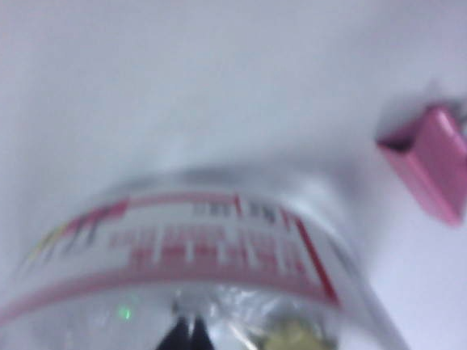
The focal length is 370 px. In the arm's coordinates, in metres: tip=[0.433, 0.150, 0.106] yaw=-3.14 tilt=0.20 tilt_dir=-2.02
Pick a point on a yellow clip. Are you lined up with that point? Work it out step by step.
Yellow clip: at (291, 347)
Where the gripper would land: (193, 298)
Offset right in the picture ≈ 0.032 m
Offset up in the picture ≈ -0.023 m
Picture right, in the arm's axes = (cos(yaw), sin(yaw)) = (cos(-3.14), sin(-3.14)) = (-1.000, -0.002)
Picture up, in the arm's axes = (-sin(yaw), cos(yaw)) = (0.002, -1.000)
Move = offset right * picture right + offset up * picture up = 0.032 * (-1.000, -0.002) + (-0.023) * (0.002, -1.000) = (-0.032, 0.023) m
New position = tip + move = (0.433, 0.150) + (-0.032, 0.023) = (0.401, 0.173) m
Distance to move = sqrt((-0.032)^2 + 0.023^2) = 0.039 m
Lined up (within 0.02 m)? 0.039 >= 0.02, so no
